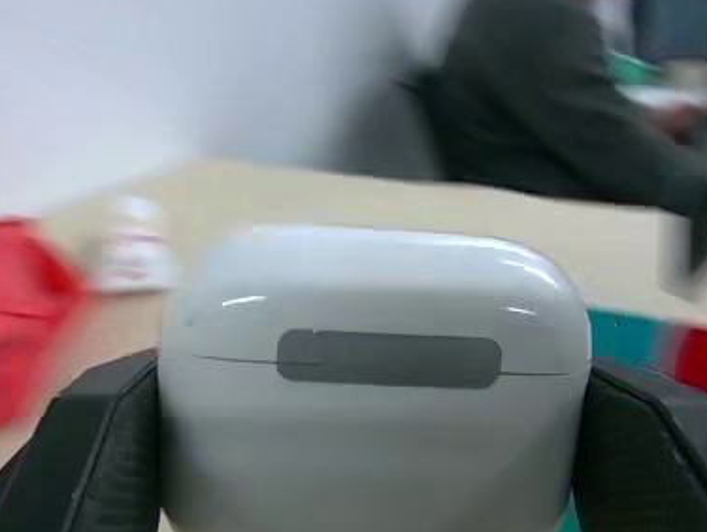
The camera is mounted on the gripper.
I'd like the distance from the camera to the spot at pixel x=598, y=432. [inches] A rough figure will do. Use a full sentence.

From the viewpoint of this photo, the spot at pixel x=598, y=432 is 3 inches away.

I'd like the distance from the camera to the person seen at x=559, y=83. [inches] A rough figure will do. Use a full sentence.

From the viewpoint of this photo, the person seen at x=559, y=83 is 38 inches away.

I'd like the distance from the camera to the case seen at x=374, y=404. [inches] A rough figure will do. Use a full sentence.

From the viewpoint of this photo, the case seen at x=374, y=404 is 3 inches away.

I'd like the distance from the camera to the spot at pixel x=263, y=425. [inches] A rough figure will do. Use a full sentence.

From the viewpoint of this photo, the spot at pixel x=263, y=425 is 3 inches away.

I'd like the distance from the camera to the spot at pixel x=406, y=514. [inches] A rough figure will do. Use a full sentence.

From the viewpoint of this photo, the spot at pixel x=406, y=514 is 3 inches away.

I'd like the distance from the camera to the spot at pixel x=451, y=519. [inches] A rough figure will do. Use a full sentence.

From the viewpoint of this photo, the spot at pixel x=451, y=519 is 3 inches away.

